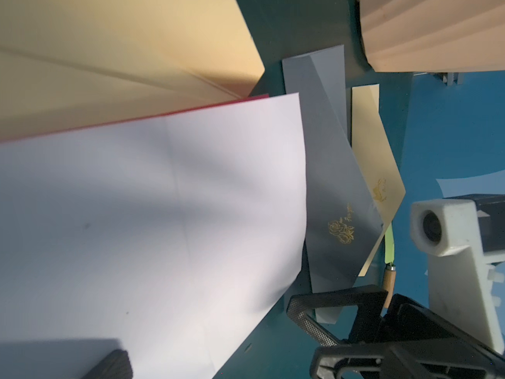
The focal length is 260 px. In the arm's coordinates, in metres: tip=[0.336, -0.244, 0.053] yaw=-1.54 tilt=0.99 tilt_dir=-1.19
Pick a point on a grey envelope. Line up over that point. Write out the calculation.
Grey envelope: at (343, 219)
Spot straight below the gripper: (185, 311)
Gap right in the image ~ 0.121 m
Gap up in the image ~ 0.019 m
Image right, in the arm's axes = (cos(yaw), sin(yaw)) = (cos(-1.54), sin(-1.54)) = (0.031, -1.000)
Image up, in the arm's axes = (-sin(yaw), cos(yaw)) = (1.000, 0.031)
Move = gap right * image right + gap up * image up = 0.121 * (0.031, -1.000) + 0.019 * (1.000, 0.031) = (0.023, -0.120) m
Goal = tip + move = (0.336, -0.244) + (0.023, -0.120) = (0.359, -0.364) m
Length of the move = sqrt(0.023**2 + (-0.120)**2) = 0.122 m
Lined up to begin with (within 0.02 m)? 0.122 >= 0.02, so no
